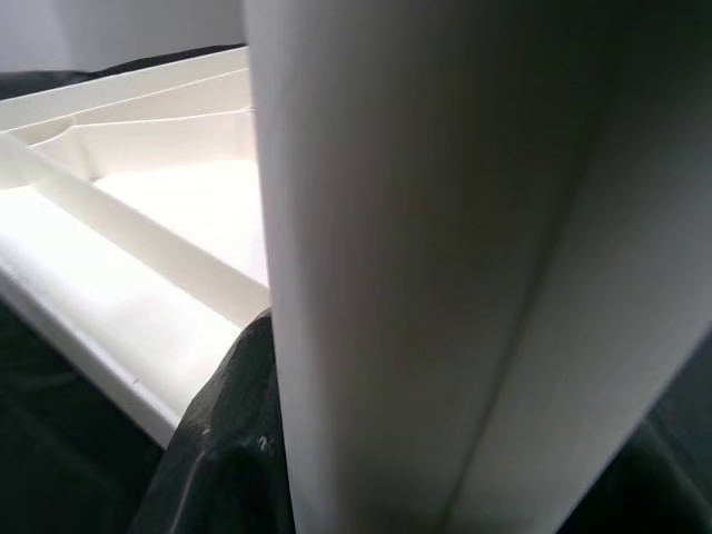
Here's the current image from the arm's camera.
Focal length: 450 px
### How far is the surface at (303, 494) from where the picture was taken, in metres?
Looks like 0.066 metres.

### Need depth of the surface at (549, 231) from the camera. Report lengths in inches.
I'd say 1.9 inches.

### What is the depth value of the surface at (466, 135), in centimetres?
4.5 centimetres or so.

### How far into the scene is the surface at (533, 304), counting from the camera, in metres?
Close to 0.053 metres.

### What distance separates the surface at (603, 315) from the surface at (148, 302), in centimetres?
They're about 14.7 centimetres apart.

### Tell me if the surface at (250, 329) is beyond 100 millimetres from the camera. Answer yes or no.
no

